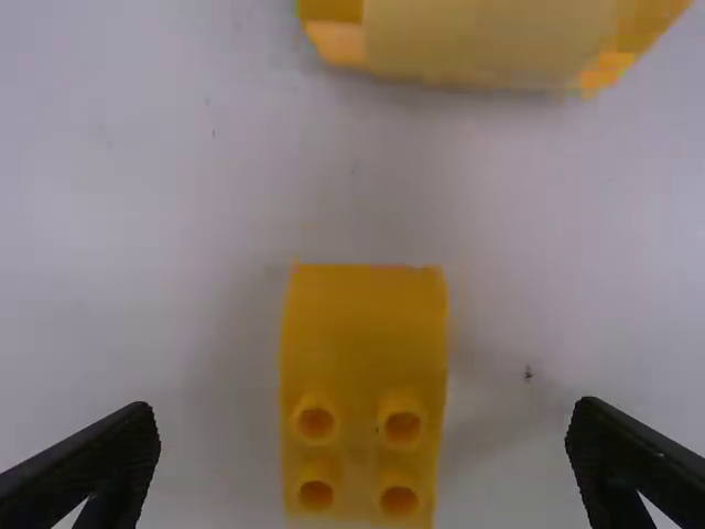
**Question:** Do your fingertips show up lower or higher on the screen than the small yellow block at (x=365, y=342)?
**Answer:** Lower

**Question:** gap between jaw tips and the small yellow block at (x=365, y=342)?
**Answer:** Roughly 2.7cm

